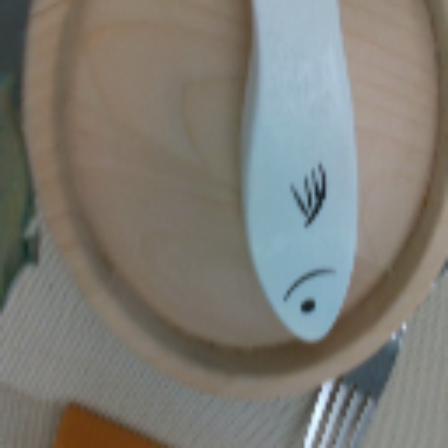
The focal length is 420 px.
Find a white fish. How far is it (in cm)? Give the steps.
Position in the image: (302, 159)
Edge pixels: (243, 171), (355, 171)
Span in pixels = 355 − 243 = 112 px
Physical span ≈ 3.2 cm
Distance = focal length × physical span / span in pixels = 420 × 3.2 / 112 = 12.0 cm
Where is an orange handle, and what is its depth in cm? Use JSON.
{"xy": [106, 432], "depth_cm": 17.9}
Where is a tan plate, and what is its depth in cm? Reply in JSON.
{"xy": [124, 194], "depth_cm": 13.7}
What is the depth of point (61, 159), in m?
0.13
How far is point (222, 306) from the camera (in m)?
0.15
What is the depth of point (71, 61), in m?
0.12
